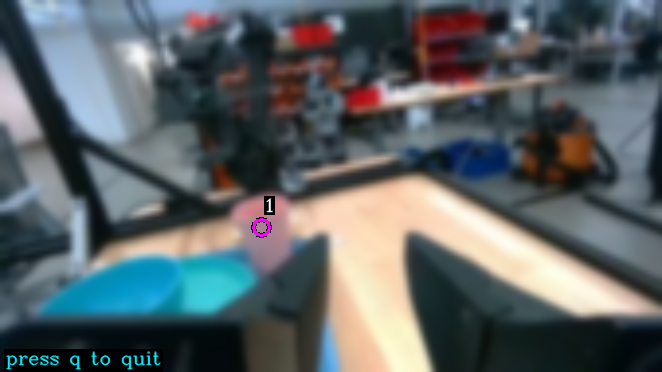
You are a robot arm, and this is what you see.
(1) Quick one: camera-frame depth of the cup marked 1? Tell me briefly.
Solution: Roughly 0.460 metres.
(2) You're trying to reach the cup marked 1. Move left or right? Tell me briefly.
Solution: Confirmed: left.
